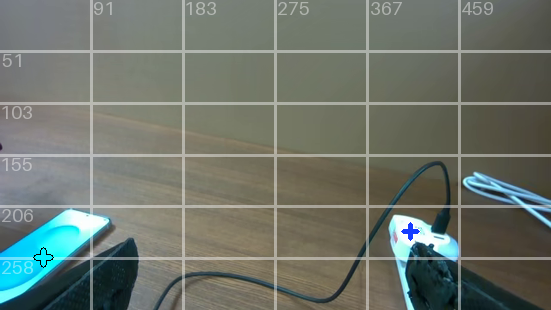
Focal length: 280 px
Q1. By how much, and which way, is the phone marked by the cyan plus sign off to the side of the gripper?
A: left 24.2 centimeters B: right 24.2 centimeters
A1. A

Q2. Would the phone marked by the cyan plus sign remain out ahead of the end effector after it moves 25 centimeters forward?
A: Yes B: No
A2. B

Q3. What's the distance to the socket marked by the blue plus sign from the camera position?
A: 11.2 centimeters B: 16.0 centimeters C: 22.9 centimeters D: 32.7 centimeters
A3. D

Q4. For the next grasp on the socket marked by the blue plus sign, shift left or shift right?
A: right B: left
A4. A

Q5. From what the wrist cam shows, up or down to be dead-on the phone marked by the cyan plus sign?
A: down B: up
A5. A

